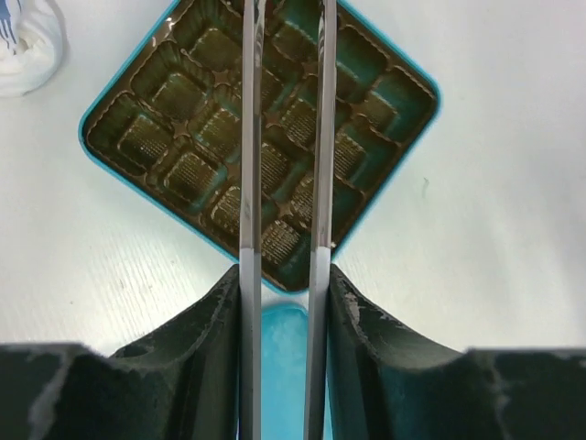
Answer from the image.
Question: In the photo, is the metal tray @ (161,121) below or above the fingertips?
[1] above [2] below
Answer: [1] above

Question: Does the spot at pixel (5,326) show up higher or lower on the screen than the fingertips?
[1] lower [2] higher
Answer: [1] lower

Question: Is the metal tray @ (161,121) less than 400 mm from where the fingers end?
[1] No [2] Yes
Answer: [2] Yes

